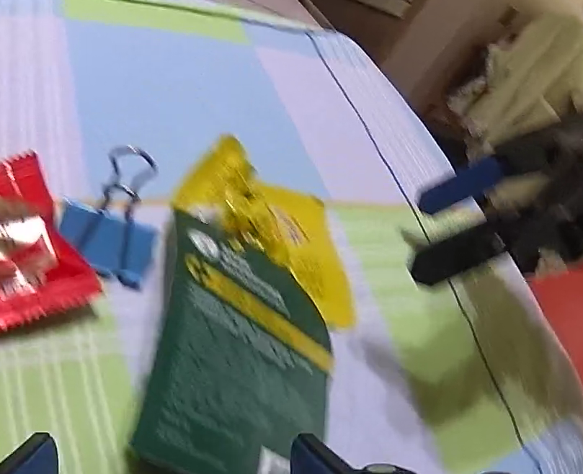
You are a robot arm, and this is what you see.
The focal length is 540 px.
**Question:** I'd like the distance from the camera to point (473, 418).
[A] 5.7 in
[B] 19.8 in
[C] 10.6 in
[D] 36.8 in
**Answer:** C

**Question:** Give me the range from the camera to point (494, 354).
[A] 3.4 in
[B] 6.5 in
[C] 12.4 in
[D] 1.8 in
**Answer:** C

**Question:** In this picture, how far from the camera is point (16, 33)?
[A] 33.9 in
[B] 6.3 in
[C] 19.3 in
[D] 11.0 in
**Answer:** D

